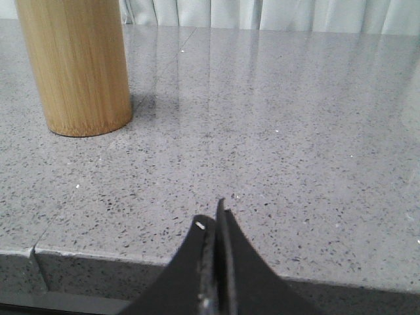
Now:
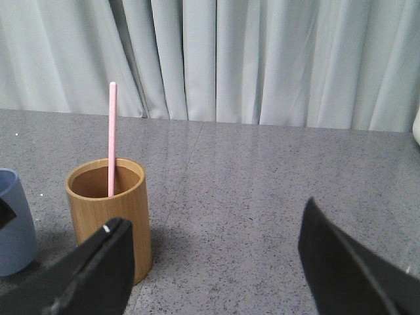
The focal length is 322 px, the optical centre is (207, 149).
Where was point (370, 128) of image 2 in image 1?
[382, 32]
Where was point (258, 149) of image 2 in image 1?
[258, 45]
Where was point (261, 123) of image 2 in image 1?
[261, 29]
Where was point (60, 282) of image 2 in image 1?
on the gripper
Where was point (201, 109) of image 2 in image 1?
[193, 11]
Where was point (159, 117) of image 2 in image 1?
[146, 22]
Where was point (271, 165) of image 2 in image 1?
[273, 54]
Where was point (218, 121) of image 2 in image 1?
[213, 26]
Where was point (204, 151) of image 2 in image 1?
[196, 45]
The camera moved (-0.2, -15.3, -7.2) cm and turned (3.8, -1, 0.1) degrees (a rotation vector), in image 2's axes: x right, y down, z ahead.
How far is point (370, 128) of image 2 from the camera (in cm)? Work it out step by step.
Match in image 1: (382, 32)
Lens distortion: small
With the camera's turn undone = (382, 32) rotated by (-3.8, 1, -0.1) degrees = (385, 54)
Shift in y = 54 - 128 = -74 px
Pixels from centre = 54 - 149 = -95 px
Depth = (focal length * move down - pixels from centre * move ahead) / shift = (322 * (-15.3) - (-95) * (-7.2)) / (-74) = (-4926.6 - 684) / (-74) = -5610.6 / (-74) = 75.8 cm
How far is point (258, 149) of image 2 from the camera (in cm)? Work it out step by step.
Match in image 1: (258, 45)
Lens distortion: small
With the camera's turn undone = (258, 45) rotated by (-3.8, 1, -0.1) degrees = (263, 68)
Shift in y = 68 - 149 = -81 px
Pixels from centre = 68 - 149 = -81 px
Depth = (focal length * move down - pixels from centre * move ahead) / shift = (322 * (-15.3) - (-81) * (-7.2)) / (-81) = (-4926.6 - 583.2) / (-81) = -5509.8 / (-81) = 68.0 cm
